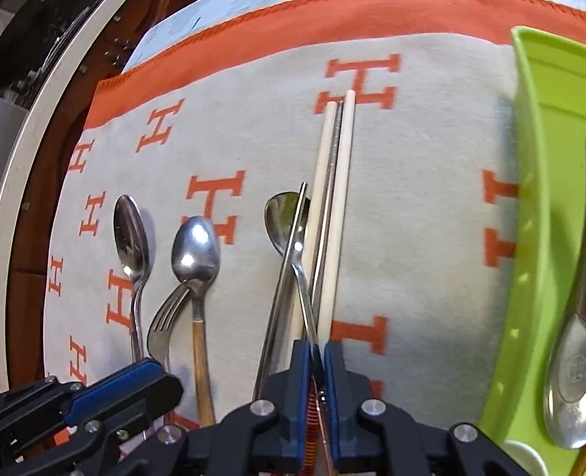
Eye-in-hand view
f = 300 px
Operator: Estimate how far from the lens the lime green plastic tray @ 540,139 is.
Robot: That's 6.7 centimeters.
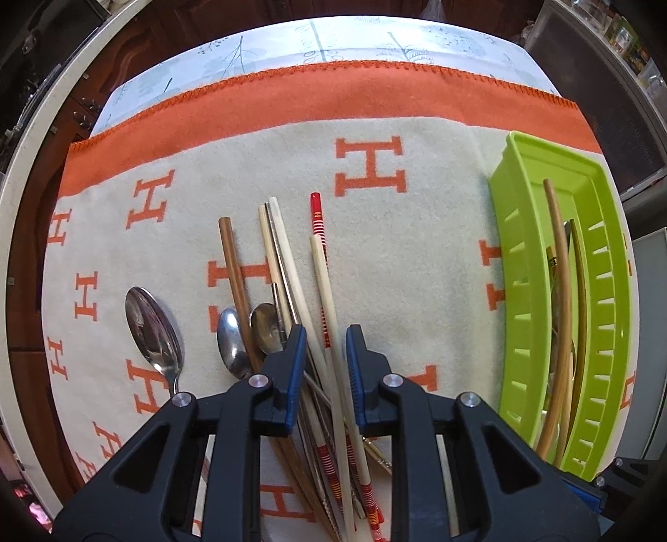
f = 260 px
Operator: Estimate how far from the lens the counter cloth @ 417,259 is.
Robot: That's 14.0 centimeters.
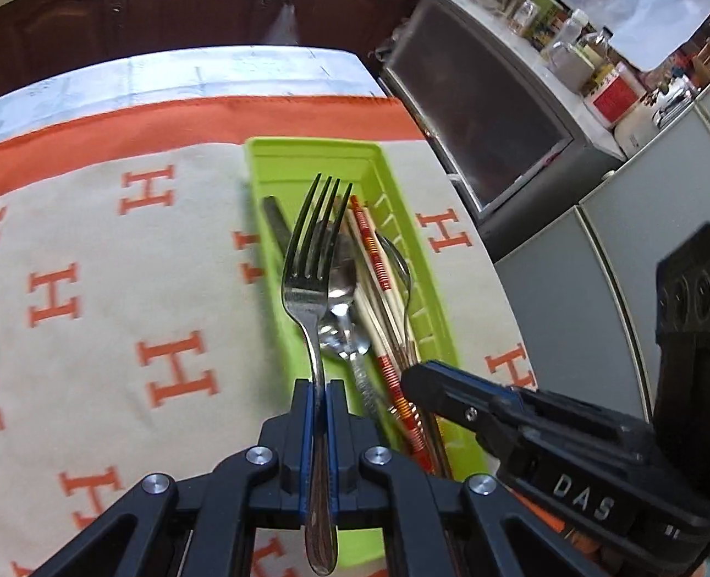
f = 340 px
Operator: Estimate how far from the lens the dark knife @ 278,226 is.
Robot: That's 20.9 centimeters.
